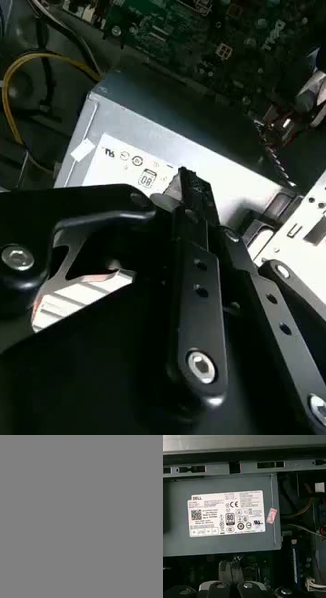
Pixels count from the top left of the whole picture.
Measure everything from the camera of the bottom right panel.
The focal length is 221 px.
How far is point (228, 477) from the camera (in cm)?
22.5
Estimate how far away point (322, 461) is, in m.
0.219
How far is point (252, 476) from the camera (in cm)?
22.6
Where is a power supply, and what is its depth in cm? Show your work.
Pixel: (218, 515)
Opposite edges: (213, 477), (218, 553)
Size in the image = √((218 − 213)² + (553 − 477)²) = 76 px
Physical size ≈ 7.7 cm
Distance from the camera = focal length × physical size ÷ size in the image = 221 × 7.7 ÷ 76 = 22.4 cm
